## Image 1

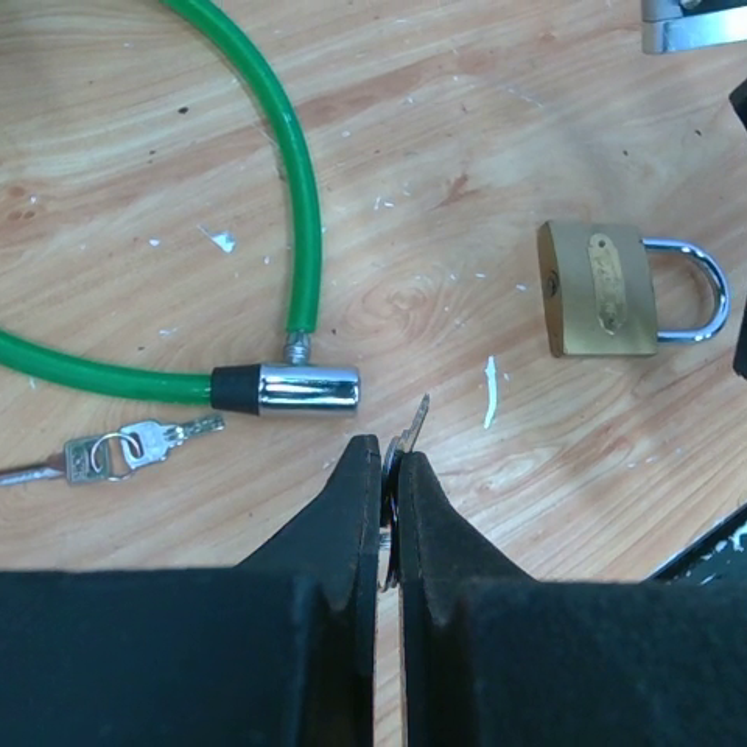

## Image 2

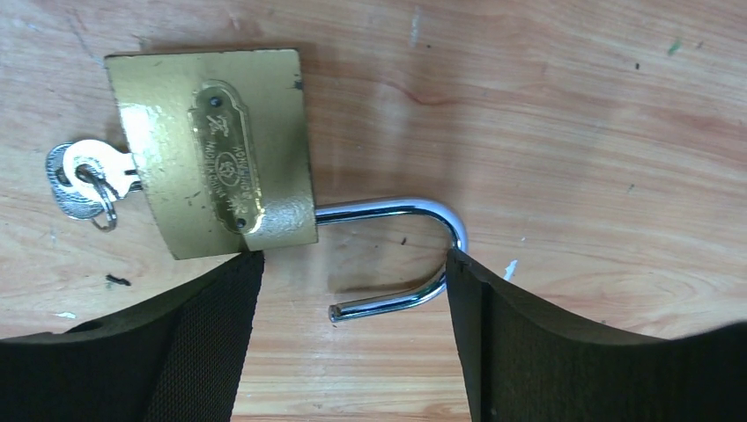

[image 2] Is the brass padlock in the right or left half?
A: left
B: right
A: left
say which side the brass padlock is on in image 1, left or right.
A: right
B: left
A: right
